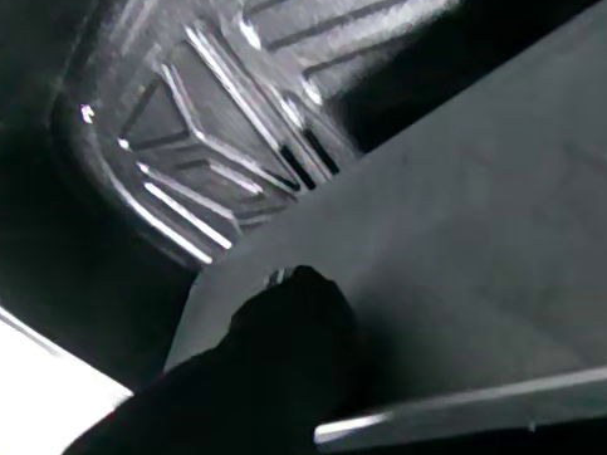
Kindly provide the distance between the spot at 205,236 and the ribbed floor at 262,32. (in mm) Answer in JSON.
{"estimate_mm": 93}
Is it more than 110 mm from the camera to the ribbed floor at 262,32? Answer in JSON.
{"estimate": true}
How far away from the viewer does the spot at 205,236 sit, in mm? Answer in JSON.
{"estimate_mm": 251}
Guess how far the spot at 182,195 is from the lens. (in mm) Answer in JSON.
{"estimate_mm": 242}
